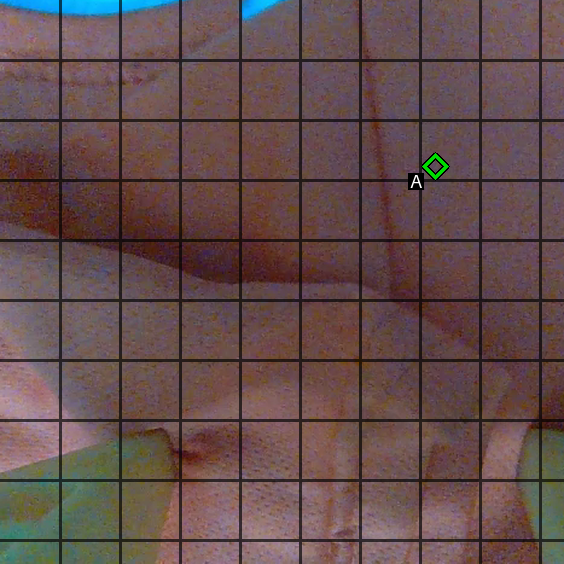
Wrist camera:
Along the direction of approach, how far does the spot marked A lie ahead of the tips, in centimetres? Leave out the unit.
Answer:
2.3
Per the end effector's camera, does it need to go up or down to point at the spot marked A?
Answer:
up
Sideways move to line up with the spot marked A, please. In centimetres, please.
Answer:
right 1.7
